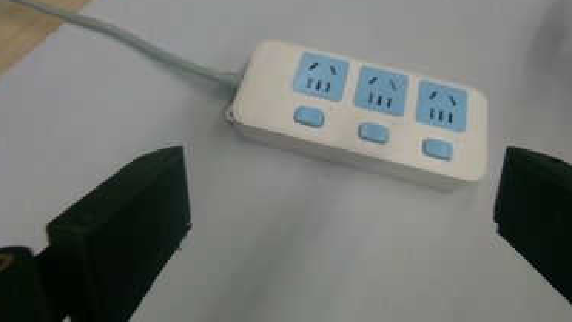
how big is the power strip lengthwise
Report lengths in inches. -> ~6.5 in
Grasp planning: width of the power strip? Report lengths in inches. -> ~2.9 in
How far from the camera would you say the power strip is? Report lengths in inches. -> ~8.7 in
